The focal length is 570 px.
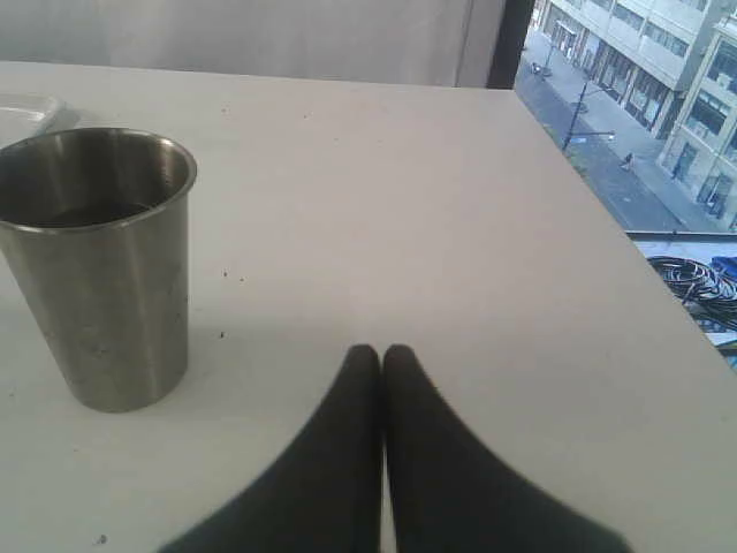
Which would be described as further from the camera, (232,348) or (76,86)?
(76,86)

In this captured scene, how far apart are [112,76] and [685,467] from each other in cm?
68.7

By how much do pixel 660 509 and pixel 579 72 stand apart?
2.21 metres

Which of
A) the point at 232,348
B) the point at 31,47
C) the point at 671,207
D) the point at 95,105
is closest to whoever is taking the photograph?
the point at 232,348

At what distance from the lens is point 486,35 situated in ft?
2.84

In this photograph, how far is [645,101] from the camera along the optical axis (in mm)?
2019

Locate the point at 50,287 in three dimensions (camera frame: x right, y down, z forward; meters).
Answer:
(-0.135, 0.015, 0.244)

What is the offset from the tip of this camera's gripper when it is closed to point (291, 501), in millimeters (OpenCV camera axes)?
(-10, -5, -54)

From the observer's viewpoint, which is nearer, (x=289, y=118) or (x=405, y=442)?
(x=405, y=442)

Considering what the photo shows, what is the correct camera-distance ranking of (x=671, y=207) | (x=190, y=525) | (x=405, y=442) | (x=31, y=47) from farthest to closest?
1. (x=671, y=207)
2. (x=31, y=47)
3. (x=190, y=525)
4. (x=405, y=442)

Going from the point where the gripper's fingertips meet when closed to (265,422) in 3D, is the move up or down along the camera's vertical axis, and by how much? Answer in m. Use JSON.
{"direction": "down", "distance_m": 0.056}

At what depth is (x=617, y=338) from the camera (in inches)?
14.89

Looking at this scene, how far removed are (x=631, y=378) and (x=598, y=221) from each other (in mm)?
186

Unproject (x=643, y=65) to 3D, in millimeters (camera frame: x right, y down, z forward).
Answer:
(968, -659, 2012)

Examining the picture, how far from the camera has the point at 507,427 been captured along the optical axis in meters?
0.31

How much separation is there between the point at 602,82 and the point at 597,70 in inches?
2.11

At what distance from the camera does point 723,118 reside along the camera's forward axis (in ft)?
5.77

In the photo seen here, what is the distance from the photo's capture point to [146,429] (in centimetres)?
29.5

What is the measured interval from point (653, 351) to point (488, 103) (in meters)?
0.43

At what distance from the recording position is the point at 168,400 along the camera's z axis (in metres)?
0.31

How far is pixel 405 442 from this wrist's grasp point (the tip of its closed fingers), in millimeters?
39

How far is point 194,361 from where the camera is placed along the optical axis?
0.33 metres

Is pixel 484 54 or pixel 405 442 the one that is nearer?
pixel 405 442

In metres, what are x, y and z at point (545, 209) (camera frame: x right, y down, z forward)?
(0.159, -0.039, 0.509)

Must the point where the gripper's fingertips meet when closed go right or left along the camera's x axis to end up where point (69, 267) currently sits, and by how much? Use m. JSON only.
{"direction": "left", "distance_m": 0.123}

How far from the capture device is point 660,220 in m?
1.87

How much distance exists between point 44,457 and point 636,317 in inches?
14.44
